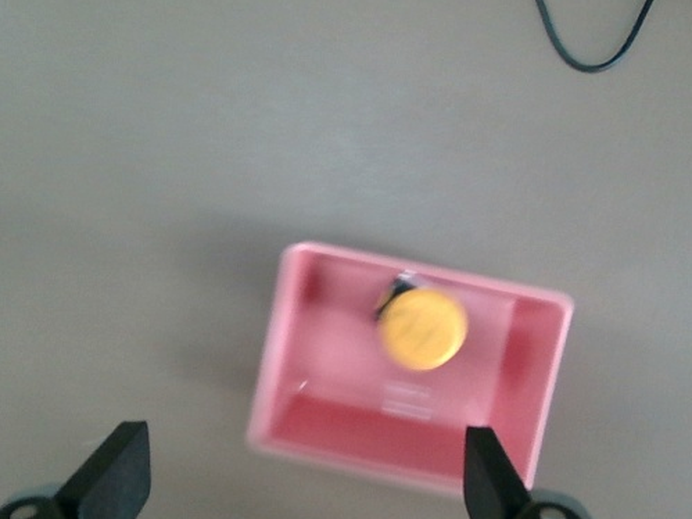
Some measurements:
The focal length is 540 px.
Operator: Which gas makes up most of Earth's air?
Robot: Nitrogen
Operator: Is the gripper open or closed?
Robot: It's open
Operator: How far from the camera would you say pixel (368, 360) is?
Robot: Approx. 34.1 centimeters
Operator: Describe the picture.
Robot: A pink tray holding an object with a round yellow top sits on a plain grey surface, with two black gripper fingers at the bottom edge and a dark cable at the top right.
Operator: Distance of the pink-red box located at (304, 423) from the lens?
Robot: Approx. 31.3 centimeters
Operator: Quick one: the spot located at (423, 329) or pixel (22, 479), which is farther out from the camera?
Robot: Pixel (22, 479)
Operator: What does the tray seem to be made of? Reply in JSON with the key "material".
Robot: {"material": "plastic"}
